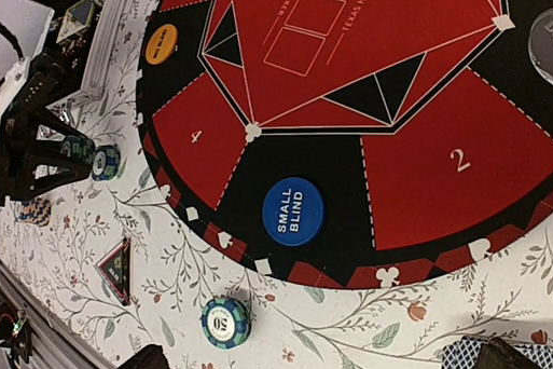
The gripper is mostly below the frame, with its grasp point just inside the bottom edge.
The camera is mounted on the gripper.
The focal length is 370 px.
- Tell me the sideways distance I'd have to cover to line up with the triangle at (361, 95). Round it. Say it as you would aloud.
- Right: three centimetres.
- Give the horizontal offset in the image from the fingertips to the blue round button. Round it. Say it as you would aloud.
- Left: two centimetres.
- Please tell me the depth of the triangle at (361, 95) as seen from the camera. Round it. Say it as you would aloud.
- Twenty-five centimetres.
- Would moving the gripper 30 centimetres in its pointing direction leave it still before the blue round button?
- No.
